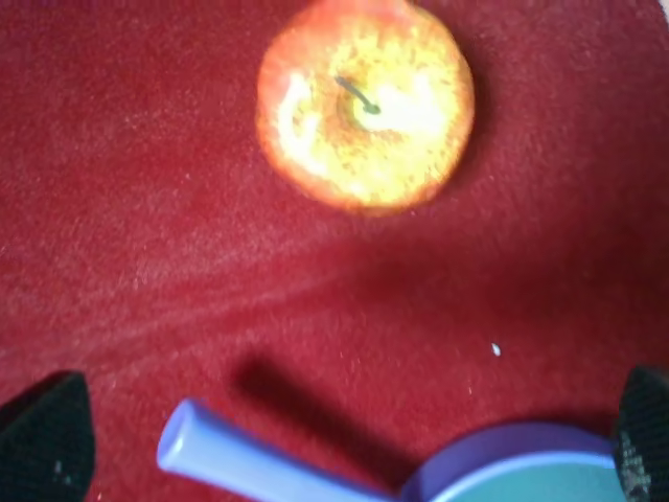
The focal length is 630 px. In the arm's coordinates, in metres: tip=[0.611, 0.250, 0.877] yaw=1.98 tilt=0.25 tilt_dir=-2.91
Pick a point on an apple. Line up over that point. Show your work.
Apple: pixel (366, 105)
Going straight down, the gripper lands at: (331, 271)
Error right in the image: about 0.009 m
Error up in the image: about 0.064 m
Image right, in the arm's axes = (cos(yaw), sin(yaw)) = (cos(1.98), sin(1.98)) = (-0.398, 0.917)
Image up, in the arm's axes = (-sin(yaw), cos(yaw)) = (-0.917, -0.398)
Move = error right * image right + error up * image up = 0.009 * (-0.398, 0.917) + 0.064 * (-0.917, -0.398) = (-0.062, -0.017) m
Target = tip + move = (0.611, 0.250) + (-0.062, -0.017) = (0.549, 0.233) m
Distance to move = sqrt((-0.062)^2 + (-0.017)^2) = 0.064 m
Lined up before moving (within 0.02 m)? 0.064 >= 0.02, so no
